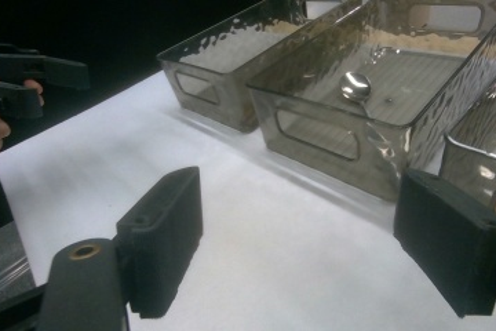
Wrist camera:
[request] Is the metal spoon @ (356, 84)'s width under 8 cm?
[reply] Yes.
